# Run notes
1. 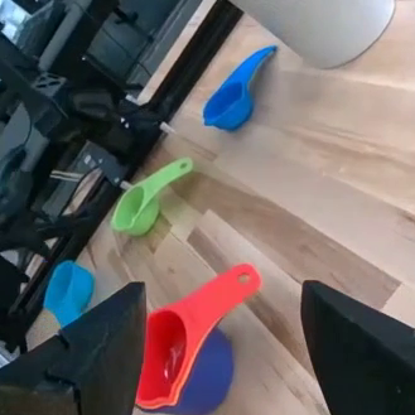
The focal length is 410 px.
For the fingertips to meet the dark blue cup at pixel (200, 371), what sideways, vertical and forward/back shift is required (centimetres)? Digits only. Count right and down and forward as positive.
[-0.1, 15.2, 15.4]
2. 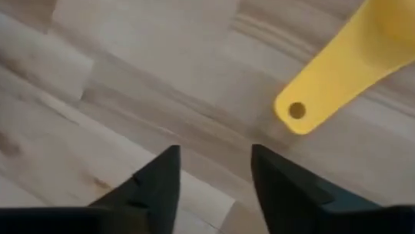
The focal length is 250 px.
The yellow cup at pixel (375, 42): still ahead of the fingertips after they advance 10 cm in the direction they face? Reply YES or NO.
NO
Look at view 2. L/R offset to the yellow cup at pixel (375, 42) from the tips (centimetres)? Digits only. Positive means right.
9.7
